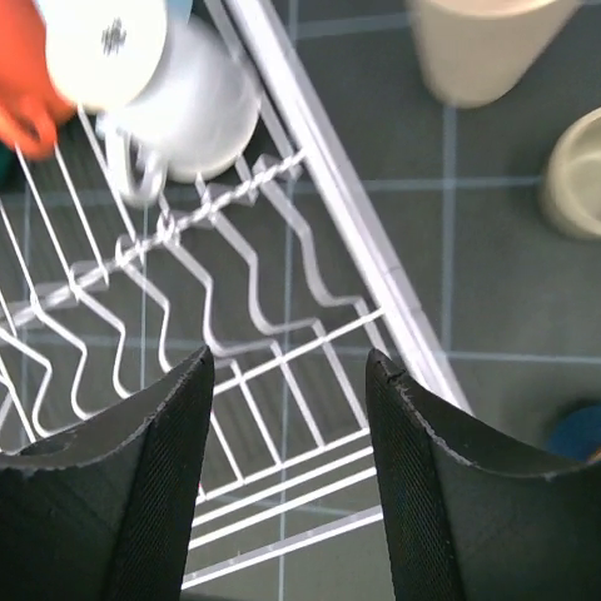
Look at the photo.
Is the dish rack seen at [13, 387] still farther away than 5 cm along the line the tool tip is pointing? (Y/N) Y.
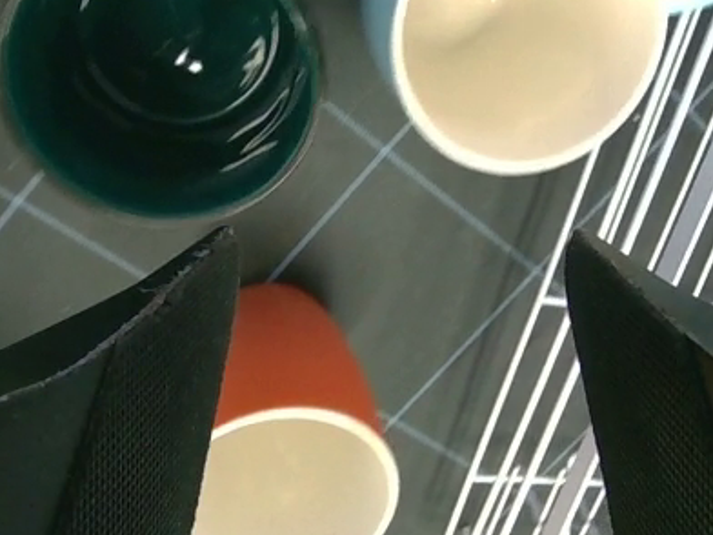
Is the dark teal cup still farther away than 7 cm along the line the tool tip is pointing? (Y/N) Y.
